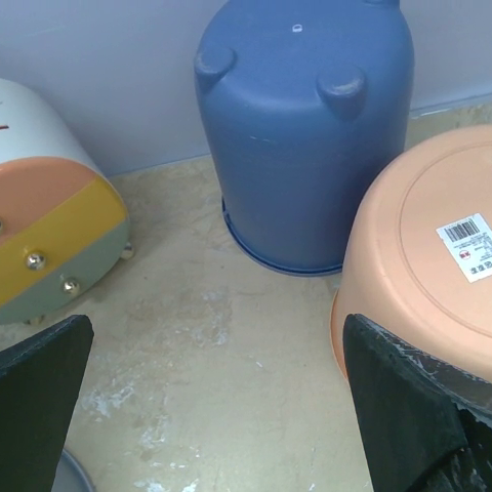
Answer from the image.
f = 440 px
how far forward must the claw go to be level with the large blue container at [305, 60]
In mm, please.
about 274 mm
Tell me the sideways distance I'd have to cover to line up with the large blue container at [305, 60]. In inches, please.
right 2.4 in
